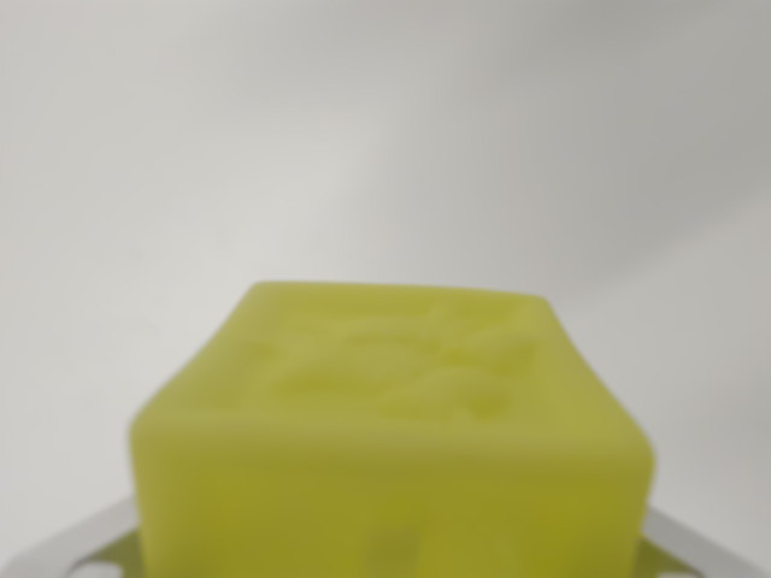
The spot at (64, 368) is 0.0 centimeters above the table.
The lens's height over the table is 35.4 centimeters.
